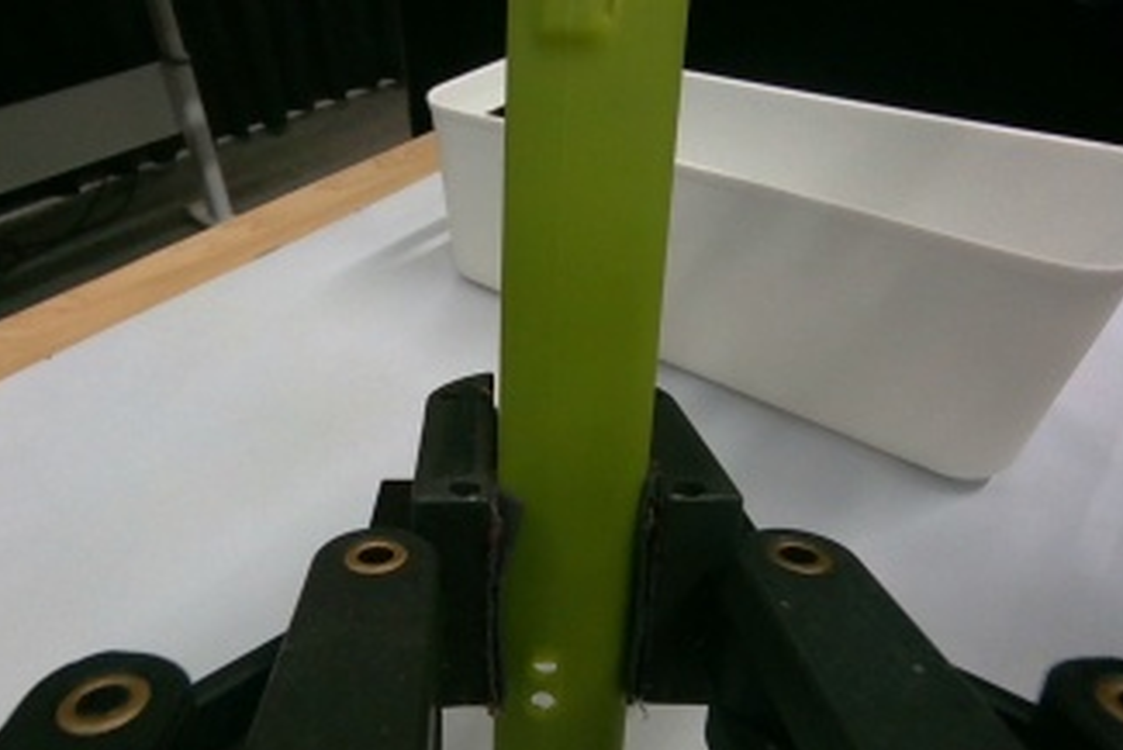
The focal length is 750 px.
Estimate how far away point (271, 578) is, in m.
0.26
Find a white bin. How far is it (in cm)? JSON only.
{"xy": [907, 250], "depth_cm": 23.1}
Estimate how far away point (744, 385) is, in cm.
30.8
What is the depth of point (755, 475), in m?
0.28
